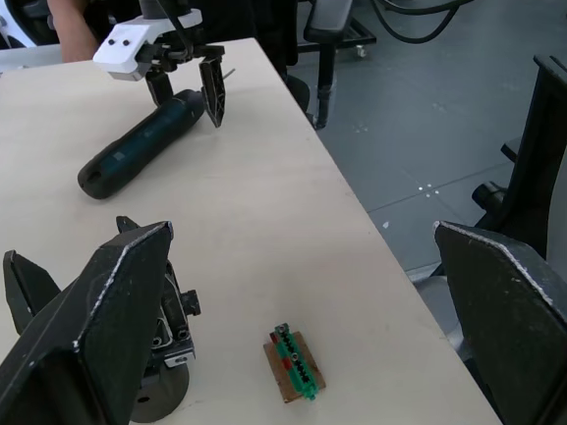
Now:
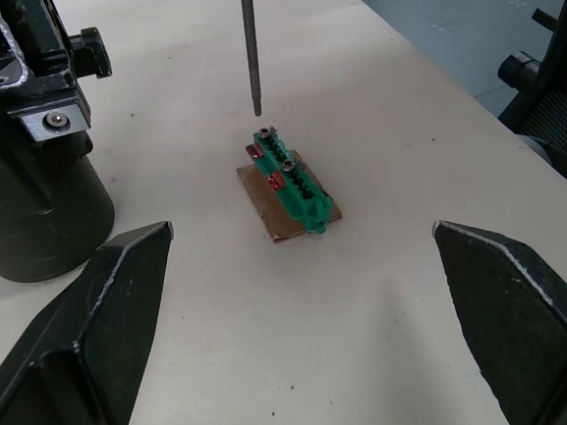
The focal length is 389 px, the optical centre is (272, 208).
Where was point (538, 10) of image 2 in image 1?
[504, 145]
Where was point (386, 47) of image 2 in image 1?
[365, 240]
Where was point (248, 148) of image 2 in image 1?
[271, 335]
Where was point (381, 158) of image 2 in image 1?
[353, 342]
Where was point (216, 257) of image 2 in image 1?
[250, 411]
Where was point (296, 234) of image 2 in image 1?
[298, 398]
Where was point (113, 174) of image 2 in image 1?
hidden
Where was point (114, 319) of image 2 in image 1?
on the gripper
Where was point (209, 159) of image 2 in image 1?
[245, 334]
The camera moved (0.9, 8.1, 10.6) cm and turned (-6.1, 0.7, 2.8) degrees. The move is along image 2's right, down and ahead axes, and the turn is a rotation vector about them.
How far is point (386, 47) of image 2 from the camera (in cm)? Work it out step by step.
Same point in image 1: (365, 240)
Lens distortion: small
Without the rotation = (365, 240) rotated by (6.1, -0.7, -2.8) degrees = (360, 194)
Disparity in y = 194 - 47 = 147 px
Pixels from centre = 194 - 208 = -14 px
Depth = (focal length * move down - pixels from centre * move ahead) / disparity = (389 * 8.1 - (-14) * 10.6) / 147 = (3150.9 - (-148.4)) / 147 = 3299.3 / 147 = 22.4 cm
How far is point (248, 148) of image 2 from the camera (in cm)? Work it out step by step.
Same point in image 1: (271, 335)
Lens distortion: small
Without the rotation = (271, 335) rotated by (6.1, -0.7, -2.8) degrees = (271, 291)
Disparity in y = 291 - 148 = 143 px
Pixels from centre = 291 - 208 = 83 px
Depth = (focal length * move down - pixels from centre * move ahead) / disparity = (389 * 8.1 - 83 * 10.6) / 143 = (3150.9 - 879.8) / 143 = 2271.1 / 143 = 15.9 cm
